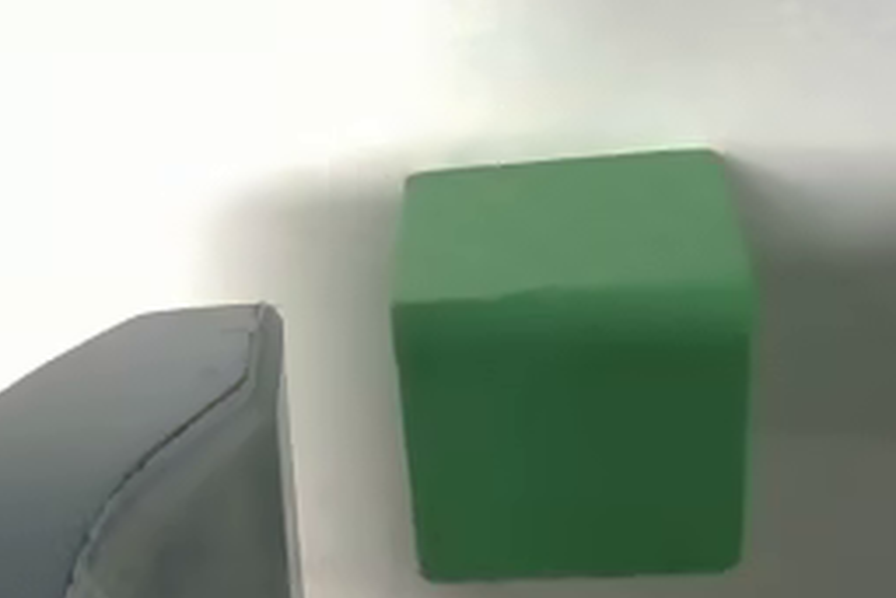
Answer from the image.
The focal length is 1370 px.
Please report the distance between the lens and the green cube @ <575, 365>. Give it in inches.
5.9
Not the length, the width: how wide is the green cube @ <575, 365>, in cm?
3.8
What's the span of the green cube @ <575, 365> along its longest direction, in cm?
5.4
